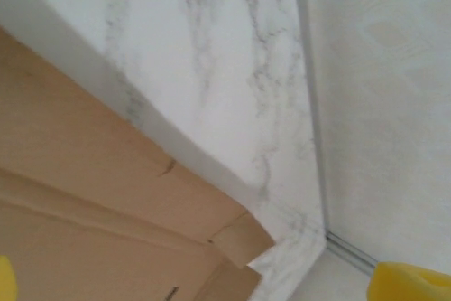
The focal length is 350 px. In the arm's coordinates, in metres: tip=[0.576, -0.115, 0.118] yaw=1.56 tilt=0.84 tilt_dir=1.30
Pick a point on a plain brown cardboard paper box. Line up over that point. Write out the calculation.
Plain brown cardboard paper box: pixel (21, 168)
Spot straight below the gripper: (20, 131)
Offset right in the image ≈ -0.006 m
Offset up in the image ≈ -0.018 m
Image right, in the arm's axes = (cos(yaw), sin(yaw)) = (cos(1.56), sin(1.56)) = (0.011, 1.000)
Image up, in the arm's axes = (-sin(yaw), cos(yaw)) = (-1.000, 0.011)
Move = offset right × image right + offset up × image up = -0.006 × (0.011, 1.000) + (-0.018) × (-1.000, 0.011) = (0.018, -0.006) m
Target = tip + move = (0.576, -0.115) + (0.018, -0.006) = (0.594, -0.121) m
Length of the move = √(0.018² + (-0.006)²) = 0.019 m
Lined up before the move (within 0.02 m)? 0.019 < 0.02, so yes
